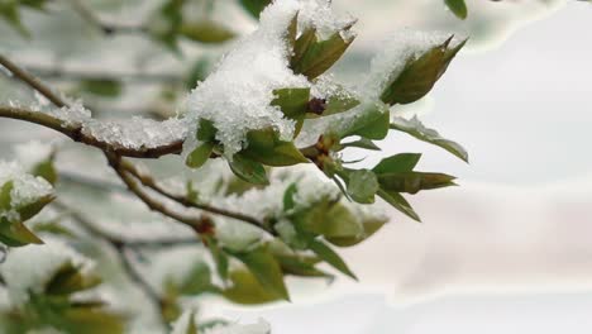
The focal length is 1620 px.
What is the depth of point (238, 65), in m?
0.526
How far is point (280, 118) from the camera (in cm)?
51.1
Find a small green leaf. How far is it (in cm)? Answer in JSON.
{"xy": [420, 75], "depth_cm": 55.0}
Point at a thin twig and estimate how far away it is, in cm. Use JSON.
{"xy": [185, 199], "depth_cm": 67.1}
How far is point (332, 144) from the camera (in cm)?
55.0
